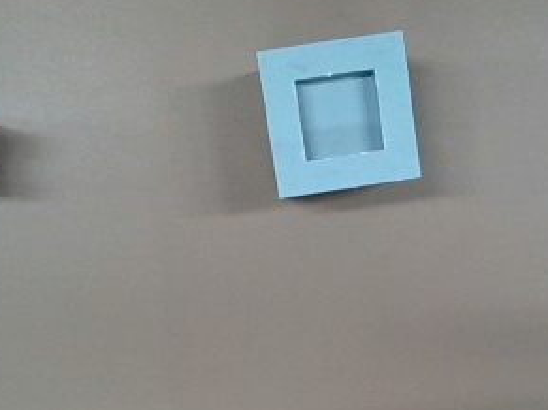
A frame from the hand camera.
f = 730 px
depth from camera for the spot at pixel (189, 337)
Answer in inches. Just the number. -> 21.2
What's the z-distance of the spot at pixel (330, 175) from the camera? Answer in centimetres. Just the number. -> 45.6
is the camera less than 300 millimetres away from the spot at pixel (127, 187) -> no
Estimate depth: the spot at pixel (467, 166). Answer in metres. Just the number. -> 0.534
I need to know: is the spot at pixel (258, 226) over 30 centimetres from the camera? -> yes
